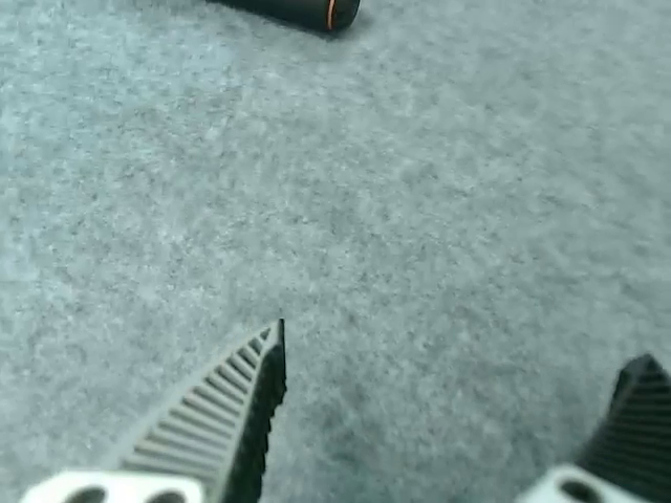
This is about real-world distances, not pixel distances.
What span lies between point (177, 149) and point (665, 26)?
0.299 metres

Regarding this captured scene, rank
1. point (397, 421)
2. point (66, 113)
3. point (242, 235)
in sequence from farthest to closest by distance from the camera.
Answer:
1. point (66, 113)
2. point (242, 235)
3. point (397, 421)

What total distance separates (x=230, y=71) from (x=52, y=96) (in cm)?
8.6

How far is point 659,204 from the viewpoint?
0.220 m

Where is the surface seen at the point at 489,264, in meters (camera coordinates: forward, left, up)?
(0.199, -0.065, -0.005)

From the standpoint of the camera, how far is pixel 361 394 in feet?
0.558

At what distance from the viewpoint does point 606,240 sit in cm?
20.9

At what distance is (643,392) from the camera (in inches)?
3.65

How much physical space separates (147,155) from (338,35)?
0.418ft

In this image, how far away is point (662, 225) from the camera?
0.701 feet

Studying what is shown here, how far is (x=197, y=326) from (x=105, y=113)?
121 mm

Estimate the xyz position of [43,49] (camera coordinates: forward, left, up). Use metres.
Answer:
(0.248, 0.152, 0.106)

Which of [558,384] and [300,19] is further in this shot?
[300,19]

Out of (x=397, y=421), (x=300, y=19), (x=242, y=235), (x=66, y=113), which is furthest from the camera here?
(x=300, y=19)

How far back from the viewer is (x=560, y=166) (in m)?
0.228

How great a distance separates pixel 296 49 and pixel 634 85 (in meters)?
0.186

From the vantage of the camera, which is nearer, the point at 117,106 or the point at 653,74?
the point at 117,106

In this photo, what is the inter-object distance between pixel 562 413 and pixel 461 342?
0.137ft

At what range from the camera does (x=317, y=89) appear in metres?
0.245

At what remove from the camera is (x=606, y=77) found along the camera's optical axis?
0.262 m

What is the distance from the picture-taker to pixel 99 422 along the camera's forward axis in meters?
0.160

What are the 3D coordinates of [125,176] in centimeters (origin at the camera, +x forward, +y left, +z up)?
(21.1, 9.3, 3.4)
